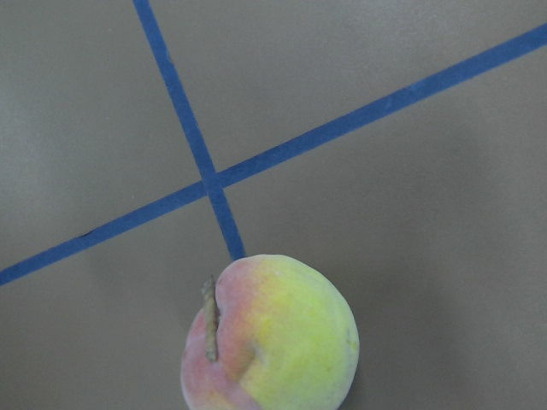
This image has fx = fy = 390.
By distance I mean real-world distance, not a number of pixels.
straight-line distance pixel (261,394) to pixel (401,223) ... 11.3 centimetres
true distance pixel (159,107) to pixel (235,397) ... 17.5 centimetres
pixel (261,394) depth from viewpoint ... 15.0 centimetres
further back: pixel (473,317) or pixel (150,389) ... pixel (150,389)
